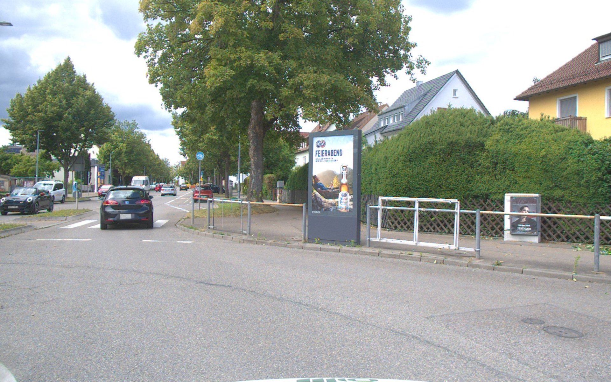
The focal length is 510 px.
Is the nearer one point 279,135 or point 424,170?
point 424,170

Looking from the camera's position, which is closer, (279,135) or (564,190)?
(564,190)

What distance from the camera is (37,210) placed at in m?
27.0

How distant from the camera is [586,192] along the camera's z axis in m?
12.0

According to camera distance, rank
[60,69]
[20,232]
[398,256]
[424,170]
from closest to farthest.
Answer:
1. [398,256]
2. [424,170]
3. [20,232]
4. [60,69]

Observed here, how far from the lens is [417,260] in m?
10.2

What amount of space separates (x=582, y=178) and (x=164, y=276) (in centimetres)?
957

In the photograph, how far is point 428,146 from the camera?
1399 centimetres

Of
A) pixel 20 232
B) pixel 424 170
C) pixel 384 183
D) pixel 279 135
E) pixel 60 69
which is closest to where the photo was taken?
pixel 424 170

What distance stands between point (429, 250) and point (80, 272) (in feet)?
22.6

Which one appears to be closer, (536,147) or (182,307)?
(182,307)

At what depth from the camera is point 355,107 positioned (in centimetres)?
2427

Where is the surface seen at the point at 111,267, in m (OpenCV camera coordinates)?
(-3.70, 1.41, 9.56)

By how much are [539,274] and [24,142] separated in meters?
49.1

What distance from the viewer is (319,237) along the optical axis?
12419 millimetres

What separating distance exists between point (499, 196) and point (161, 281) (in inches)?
348

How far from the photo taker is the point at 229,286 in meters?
7.90

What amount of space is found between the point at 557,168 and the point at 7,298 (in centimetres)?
1146

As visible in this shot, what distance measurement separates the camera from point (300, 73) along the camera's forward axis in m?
19.9

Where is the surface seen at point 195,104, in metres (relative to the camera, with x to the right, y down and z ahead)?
(-5.85, -4.03, 26.09)

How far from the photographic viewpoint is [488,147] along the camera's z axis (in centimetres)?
1322

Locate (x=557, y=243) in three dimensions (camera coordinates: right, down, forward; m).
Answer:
(5.78, 1.23, 12.02)

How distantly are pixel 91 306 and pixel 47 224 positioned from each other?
49.0ft
